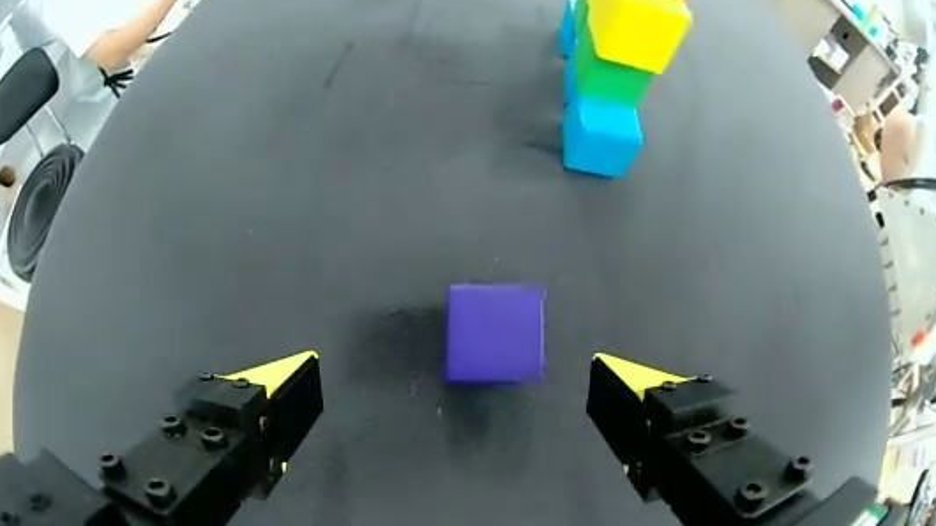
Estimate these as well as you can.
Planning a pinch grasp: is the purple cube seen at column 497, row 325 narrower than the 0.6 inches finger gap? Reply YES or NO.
NO
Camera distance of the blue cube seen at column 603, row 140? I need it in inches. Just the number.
6.0
